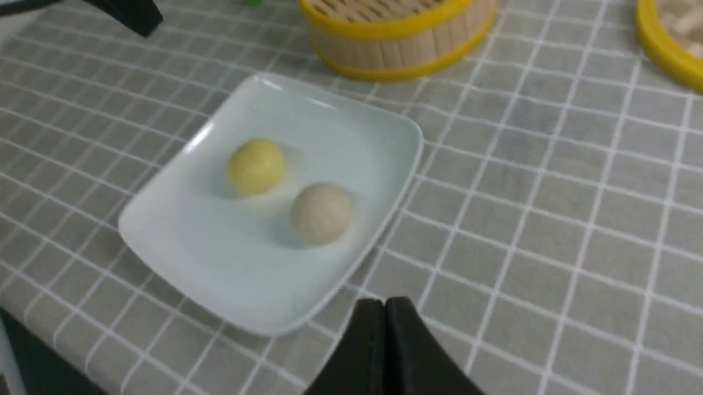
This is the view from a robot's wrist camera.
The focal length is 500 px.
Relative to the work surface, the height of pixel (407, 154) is 1.7 centimetres.
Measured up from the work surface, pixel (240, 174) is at 2.8 centimetres.
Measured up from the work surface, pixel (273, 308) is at 0.0 centimetres.
